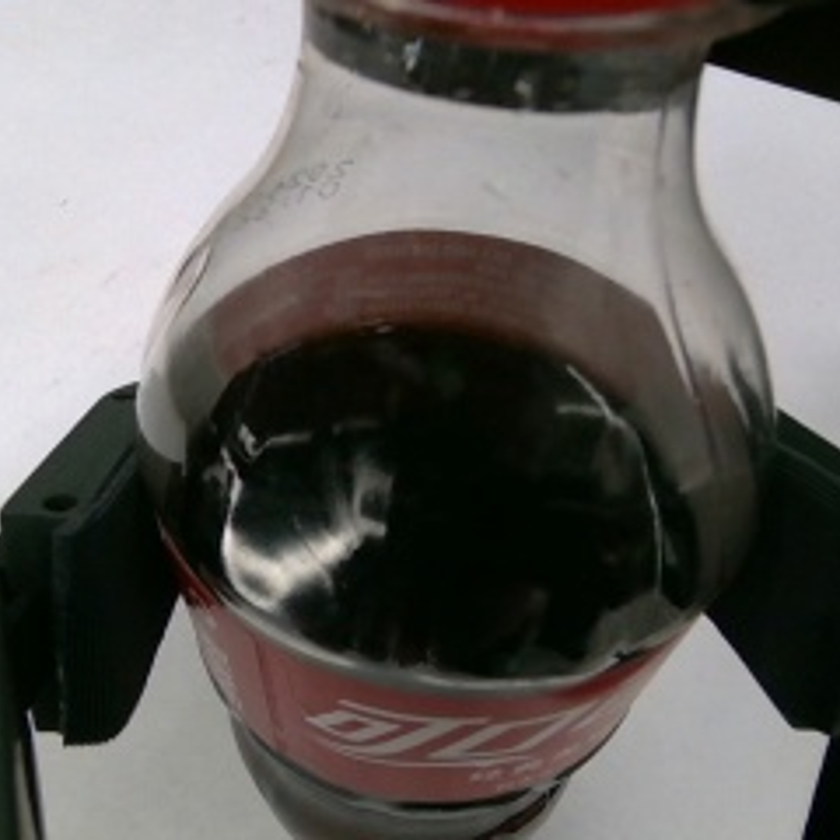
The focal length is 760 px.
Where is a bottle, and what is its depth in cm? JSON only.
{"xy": [456, 404], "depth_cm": 6.7}
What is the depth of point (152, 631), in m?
0.091
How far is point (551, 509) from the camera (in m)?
0.068
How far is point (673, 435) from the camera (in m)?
0.071
